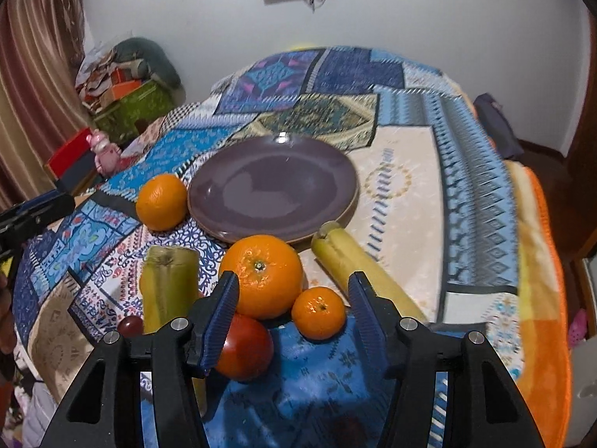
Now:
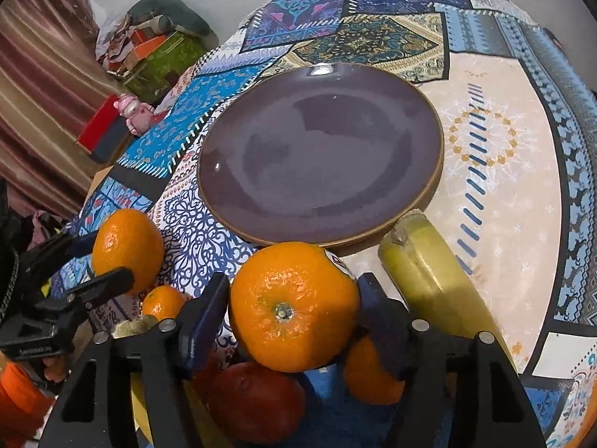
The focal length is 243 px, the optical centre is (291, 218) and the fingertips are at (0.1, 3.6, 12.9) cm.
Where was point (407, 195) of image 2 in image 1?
[330, 216]
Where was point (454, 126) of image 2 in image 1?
[368, 177]
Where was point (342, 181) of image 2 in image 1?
[288, 211]
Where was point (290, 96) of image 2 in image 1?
[257, 156]
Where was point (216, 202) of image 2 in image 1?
[203, 217]
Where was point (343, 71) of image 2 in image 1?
[295, 141]
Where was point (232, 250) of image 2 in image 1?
[213, 253]
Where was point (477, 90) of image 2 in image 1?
[390, 152]
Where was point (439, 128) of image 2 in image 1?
[357, 178]
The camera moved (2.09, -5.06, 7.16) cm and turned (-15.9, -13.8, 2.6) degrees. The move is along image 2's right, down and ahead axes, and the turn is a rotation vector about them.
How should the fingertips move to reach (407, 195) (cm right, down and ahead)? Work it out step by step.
In image 1: (330, 216)
Lens distortion: small
Corrected for the turn = (330, 216) rotated by (15.9, 13.8, -2.6) degrees = (396, 140)
Disparity in y = 140 - 195 = -55 px
Pixels from centre = 140 - 218 = -78 px
Depth = (focal length × move down - pixels from centre × move ahead) / disparity = (243 × (-5.06) - (-78) × 7.16) / (-55) = (-1229.58 - (-558.48)) / (-55) = -671.1 / (-55) = 12.2 cm
Right of the camera ≈ 6.4 cm
Down from the camera ≈ -1.3 cm
From the fingertips = (right, down, depth) - fingertips = (6.4, -1.3, 12.2) - (0.1, 3.6, 12.9) = (6.3, -4.9, -0.7) cm
Between the fingers? no
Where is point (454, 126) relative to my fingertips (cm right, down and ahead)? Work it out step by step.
In image 1: (368, 177)
Lens distortion: too large to triangulate
Depth by eye ≈ 14.0 cm
Right of the camera ≈ 12.0 cm
Down from the camera ≈ -6.8 cm
From the fingertips = (right, down, depth) - fingertips = (12.0, -6.8, 14.0) - (0.1, 3.6, 12.9) = (11.9, -10.4, 1.1) cm
Between the fingers? no
